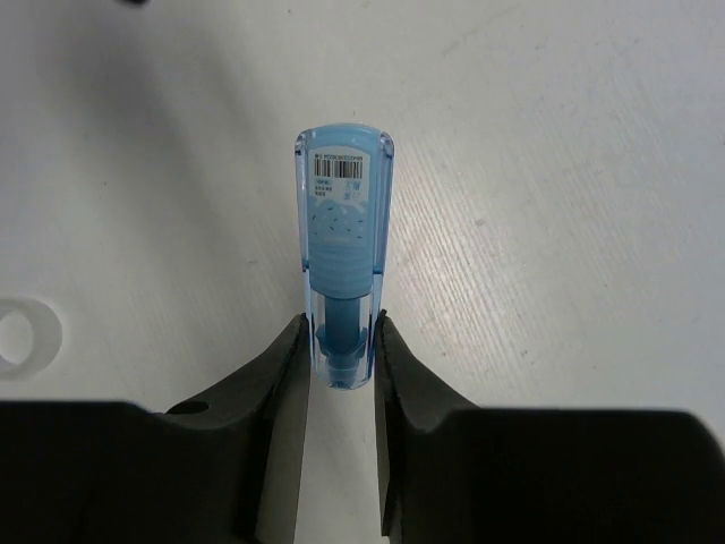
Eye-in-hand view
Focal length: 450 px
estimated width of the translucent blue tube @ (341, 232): 25 mm.
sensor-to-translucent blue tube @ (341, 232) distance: 123 mm.
